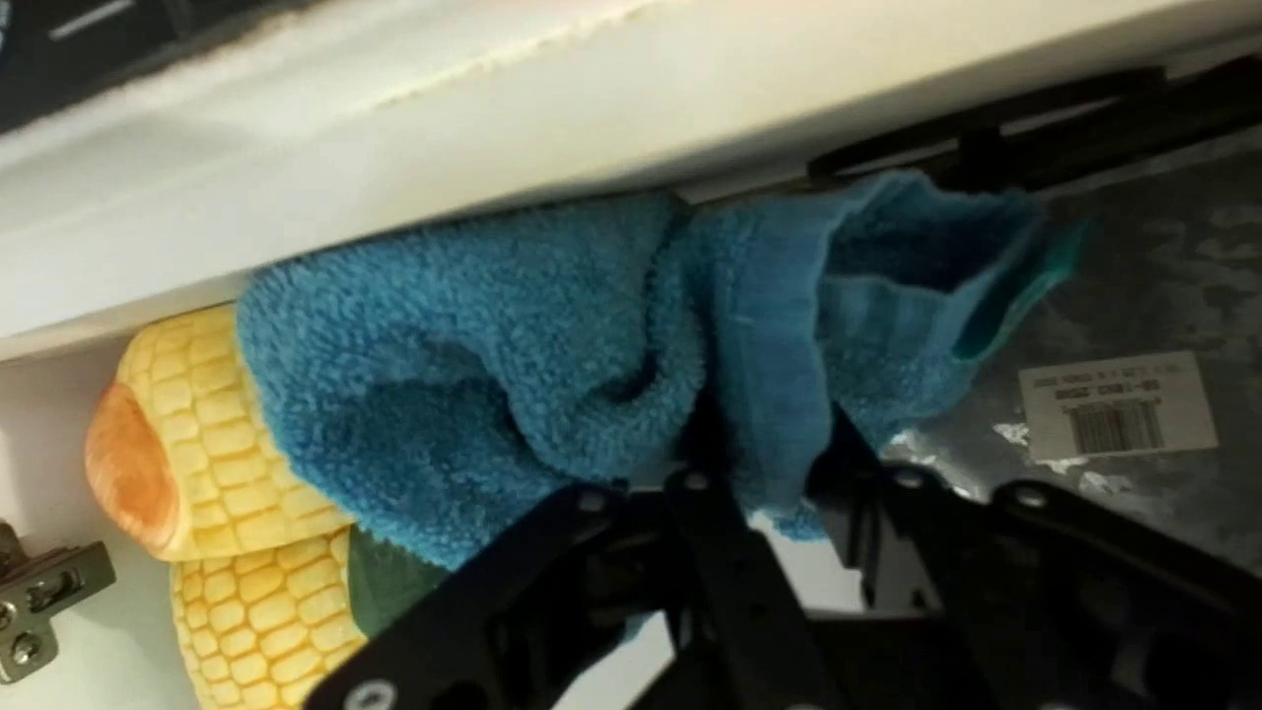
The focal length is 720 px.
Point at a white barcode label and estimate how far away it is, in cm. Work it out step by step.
Pixel: (1110, 407)
Edge pixels: (1113, 358), (1122, 454)
Apparent span = √((1122 - 1113)² + (454 - 358)²) = 96 px
Real span ≈ 3.1 cm
Distance from the camera = focal length · real span / apparent span = 720 · 3.1 / 96 = 23.2 cm
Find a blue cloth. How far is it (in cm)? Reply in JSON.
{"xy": [488, 353], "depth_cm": 13.0}
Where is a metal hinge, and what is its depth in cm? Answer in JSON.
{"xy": [50, 580], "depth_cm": 23.7}
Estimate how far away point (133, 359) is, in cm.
20.1
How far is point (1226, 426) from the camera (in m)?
0.221
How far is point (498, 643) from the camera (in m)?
0.090
